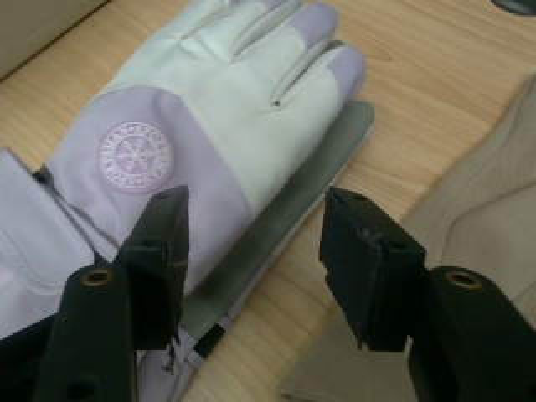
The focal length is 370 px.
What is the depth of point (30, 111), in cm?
25.0
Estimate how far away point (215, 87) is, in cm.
15.7
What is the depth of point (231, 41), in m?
0.16
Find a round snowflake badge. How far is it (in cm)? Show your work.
Position in the image: (136, 156)
Opposite edges: (99, 157), (171, 157)
Apparent size = 171 - 99 = 72 px
Actual size ~ 2.8 cm
Distance = focal length * actual size / apparent size = 370 * 2.8 / 72 = 14.4 cm
